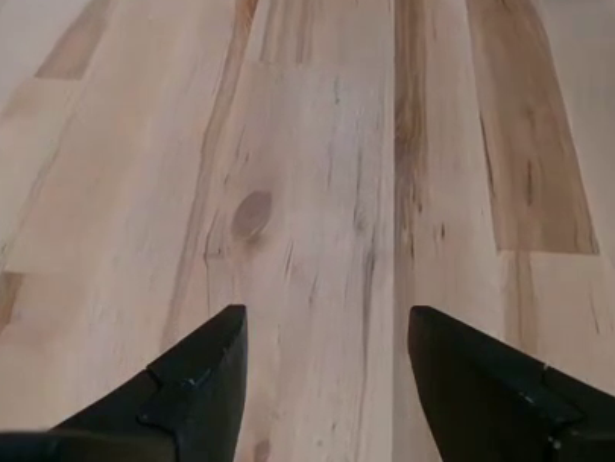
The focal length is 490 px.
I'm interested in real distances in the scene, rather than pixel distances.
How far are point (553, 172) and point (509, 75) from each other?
0.070 m

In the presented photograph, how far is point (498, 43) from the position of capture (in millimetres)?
294

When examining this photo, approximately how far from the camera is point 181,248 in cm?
22.5

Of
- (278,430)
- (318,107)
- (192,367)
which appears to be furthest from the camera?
(318,107)

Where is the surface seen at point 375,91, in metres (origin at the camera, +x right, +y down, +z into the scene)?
(0.037, -0.077, 0.275)

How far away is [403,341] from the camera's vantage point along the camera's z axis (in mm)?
199

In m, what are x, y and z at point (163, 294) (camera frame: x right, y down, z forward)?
(-0.063, 0.028, 0.213)

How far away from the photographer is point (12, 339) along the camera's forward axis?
20.3 centimetres

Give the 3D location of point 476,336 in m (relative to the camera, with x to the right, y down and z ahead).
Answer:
(0.030, 0.019, 0.089)

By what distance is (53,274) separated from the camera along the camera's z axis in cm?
21.9

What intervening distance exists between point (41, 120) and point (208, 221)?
0.123m

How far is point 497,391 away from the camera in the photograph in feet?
0.232

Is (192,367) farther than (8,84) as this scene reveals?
No

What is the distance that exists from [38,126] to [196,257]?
13.0 cm

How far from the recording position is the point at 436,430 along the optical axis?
0.301 feet

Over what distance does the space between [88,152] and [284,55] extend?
0.126 meters

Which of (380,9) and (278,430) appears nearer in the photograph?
(278,430)

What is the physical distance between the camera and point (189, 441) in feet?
0.202

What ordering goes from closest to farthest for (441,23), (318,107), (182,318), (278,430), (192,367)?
(192,367) → (278,430) → (182,318) → (318,107) → (441,23)

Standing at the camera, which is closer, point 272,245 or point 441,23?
point 272,245

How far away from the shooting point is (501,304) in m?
0.206

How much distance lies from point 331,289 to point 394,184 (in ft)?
0.209

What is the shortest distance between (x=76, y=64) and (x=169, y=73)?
61mm
